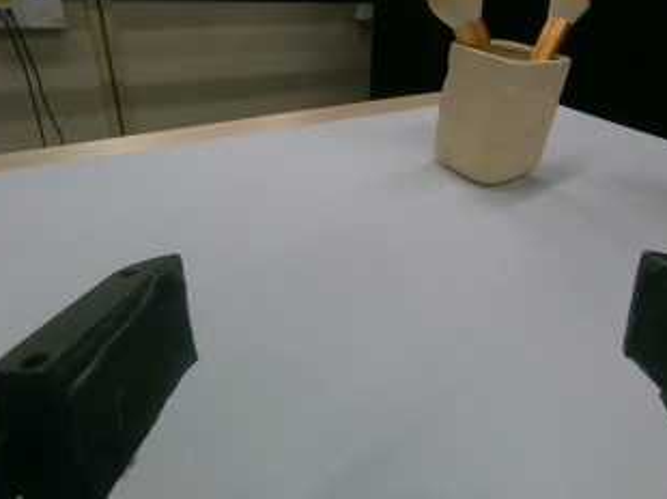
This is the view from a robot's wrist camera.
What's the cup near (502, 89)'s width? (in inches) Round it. Approximately 4 inches
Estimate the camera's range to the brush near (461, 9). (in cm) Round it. Approximately 37 centimeters
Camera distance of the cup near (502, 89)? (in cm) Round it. Approximately 37 centimeters
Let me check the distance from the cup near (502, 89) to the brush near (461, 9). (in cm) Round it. Approximately 7 centimeters
